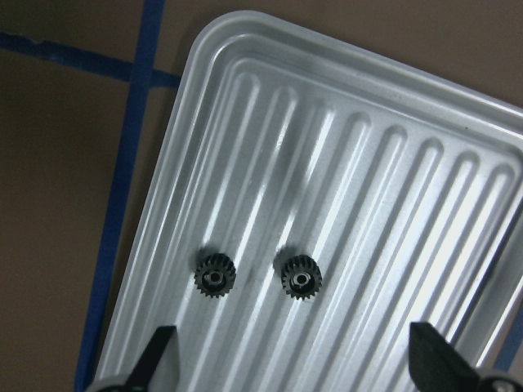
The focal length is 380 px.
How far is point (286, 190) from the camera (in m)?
0.204
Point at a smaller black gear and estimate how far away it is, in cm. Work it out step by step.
Location: (215, 275)
Edge pixels: (215, 254), (215, 296)
Apparent span = 296 - 254 = 42 px
Real span ≈ 2.3 cm
Depth = focal length × real span / apparent span = 380 × 2.3 / 42 = 20.8 cm
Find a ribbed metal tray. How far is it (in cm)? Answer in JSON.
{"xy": [309, 144], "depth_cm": 19.9}
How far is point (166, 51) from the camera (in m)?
0.191
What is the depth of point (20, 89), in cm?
19.6
